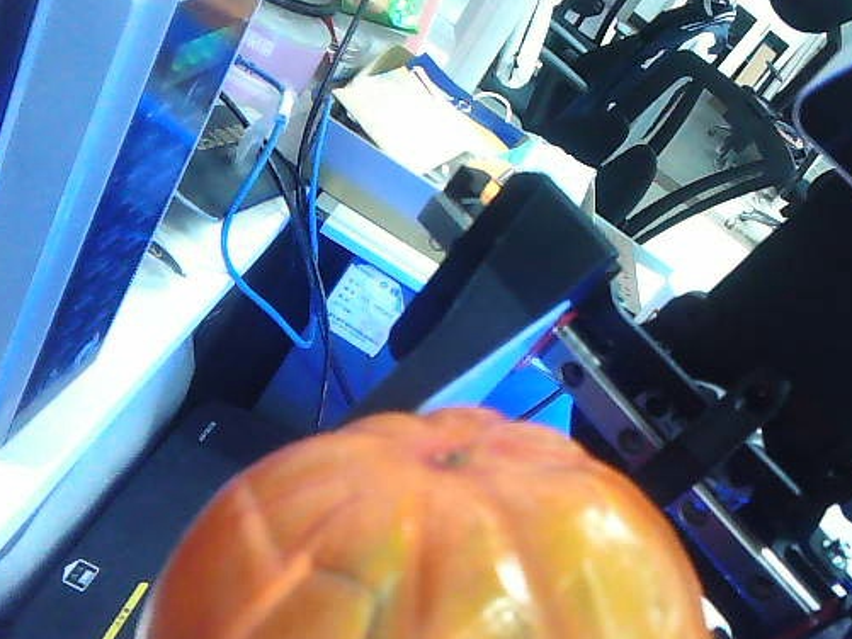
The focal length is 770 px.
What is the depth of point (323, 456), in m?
0.092
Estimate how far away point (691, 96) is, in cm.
183.6
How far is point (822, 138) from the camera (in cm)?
14.5
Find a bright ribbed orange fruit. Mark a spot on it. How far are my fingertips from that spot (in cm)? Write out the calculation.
Where the fingertips would meet: at (436, 637), depth ≈ 9.5 cm
Bright ribbed orange fruit: at (441, 573), depth ≈ 7.9 cm
Ahead = object depth - fingertip depth = 7.9 - 9.5 = -1.6 cm
Right of the fingertips ≈ 0.2 cm
Down from the fingertips ≈ -1.3 cm
Total distance = √(ahead² + right² + down²) = √((-1.6)² + 0.2² + (-1.3)²) = 2.1 cm
